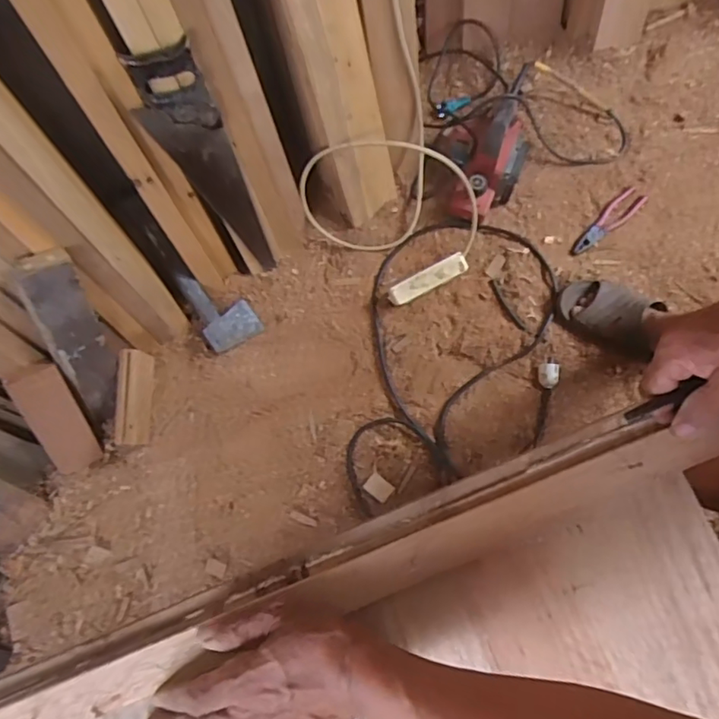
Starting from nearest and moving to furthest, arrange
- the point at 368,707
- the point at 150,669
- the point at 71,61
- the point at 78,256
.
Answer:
the point at 368,707
the point at 150,669
the point at 71,61
the point at 78,256

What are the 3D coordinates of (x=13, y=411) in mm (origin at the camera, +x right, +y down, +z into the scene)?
(-613, 92, 1007)

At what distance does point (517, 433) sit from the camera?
109.8 centimetres

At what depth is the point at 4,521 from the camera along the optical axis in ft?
3.250

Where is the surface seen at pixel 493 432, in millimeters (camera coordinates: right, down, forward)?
(260, 142, 1102)

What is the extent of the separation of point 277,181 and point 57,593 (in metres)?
0.829

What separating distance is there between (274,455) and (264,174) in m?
0.518

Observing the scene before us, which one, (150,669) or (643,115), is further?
(643,115)

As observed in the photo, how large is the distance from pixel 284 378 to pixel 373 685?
808 mm

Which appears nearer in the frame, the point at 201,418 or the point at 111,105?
the point at 111,105

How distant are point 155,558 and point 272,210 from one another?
0.674 meters

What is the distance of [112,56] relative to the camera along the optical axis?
2.324ft

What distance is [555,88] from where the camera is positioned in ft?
4.060

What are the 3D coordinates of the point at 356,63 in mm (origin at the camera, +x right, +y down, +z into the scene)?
(-5, -475, 913)

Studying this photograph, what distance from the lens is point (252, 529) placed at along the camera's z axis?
41.73 inches

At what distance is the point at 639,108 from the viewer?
1243 mm

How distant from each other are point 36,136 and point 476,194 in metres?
0.748

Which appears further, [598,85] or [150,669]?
[598,85]

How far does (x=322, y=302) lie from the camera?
115.7cm

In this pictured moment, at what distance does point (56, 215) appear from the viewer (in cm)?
78.5

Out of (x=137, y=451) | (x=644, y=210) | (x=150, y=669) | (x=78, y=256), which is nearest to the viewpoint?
(x=150, y=669)

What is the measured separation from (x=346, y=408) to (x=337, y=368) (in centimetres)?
8.5

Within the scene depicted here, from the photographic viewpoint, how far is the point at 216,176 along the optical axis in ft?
2.997
